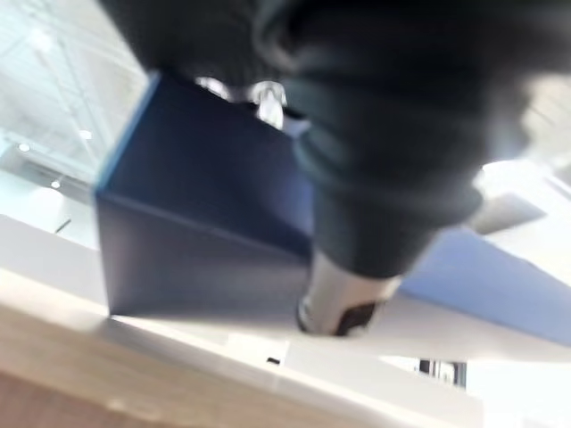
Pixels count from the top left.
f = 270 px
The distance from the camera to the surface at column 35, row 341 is 74 mm.
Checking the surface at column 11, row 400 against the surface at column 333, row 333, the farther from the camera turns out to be the surface at column 333, row 333.
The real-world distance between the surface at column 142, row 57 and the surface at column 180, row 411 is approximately 102 mm.
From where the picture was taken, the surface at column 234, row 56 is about 70 mm away.
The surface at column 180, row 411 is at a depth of 80 mm.
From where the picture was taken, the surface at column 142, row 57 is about 75 mm away.
